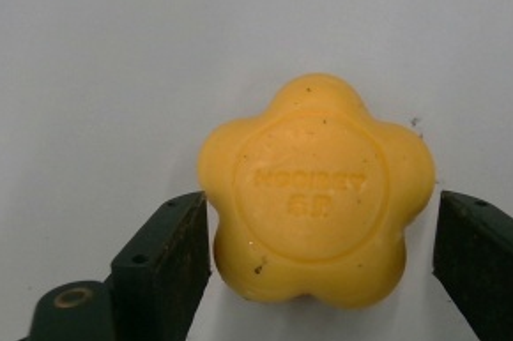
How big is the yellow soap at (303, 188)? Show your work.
True size ≈ 5.9 cm
Edge pixels: (198, 180), (428, 199)
Size in pixels = √((428 − 198)² + (199 − 180)²) = 231 px
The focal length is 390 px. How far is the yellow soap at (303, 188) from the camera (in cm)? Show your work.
Distance = focal length × true size / size in pixels = 390 × 5.9 / 231 = 10.0 cm
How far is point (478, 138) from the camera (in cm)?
12.4
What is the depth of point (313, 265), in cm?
9.4
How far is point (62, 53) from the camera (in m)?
0.145
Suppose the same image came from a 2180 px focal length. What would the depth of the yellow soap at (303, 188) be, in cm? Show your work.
Distance = focal length × true size / size in pixels = 2180 × 5.9 / 231 = 55.7 cm
